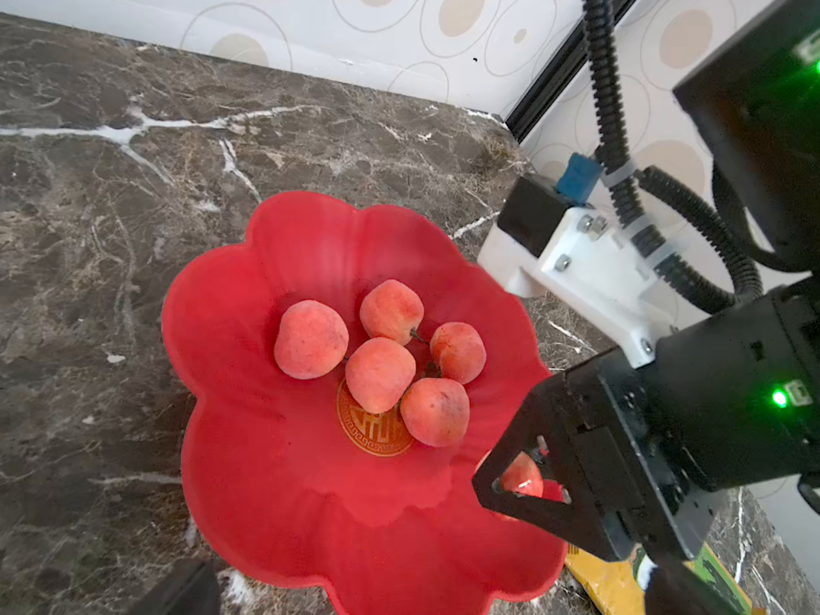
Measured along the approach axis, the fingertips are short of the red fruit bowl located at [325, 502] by 11cm.
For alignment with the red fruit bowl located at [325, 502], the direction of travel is left.
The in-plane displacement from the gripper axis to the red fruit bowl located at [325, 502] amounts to 6cm left and 10cm down.
